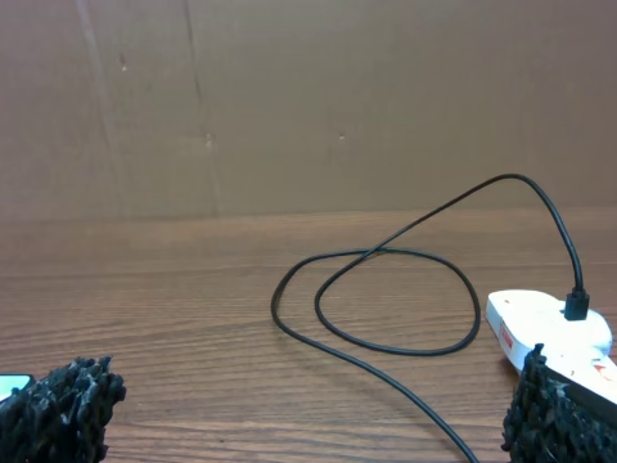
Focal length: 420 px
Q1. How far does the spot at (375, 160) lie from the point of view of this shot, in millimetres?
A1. Approximately 601 mm

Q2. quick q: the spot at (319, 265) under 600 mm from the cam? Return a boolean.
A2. True

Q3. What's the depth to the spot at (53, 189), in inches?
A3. Approximately 25.5 in

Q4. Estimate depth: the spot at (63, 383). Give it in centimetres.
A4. Approximately 8.0 cm

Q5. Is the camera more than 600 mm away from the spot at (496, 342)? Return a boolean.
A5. False

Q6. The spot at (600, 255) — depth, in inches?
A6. Approximately 19.1 in

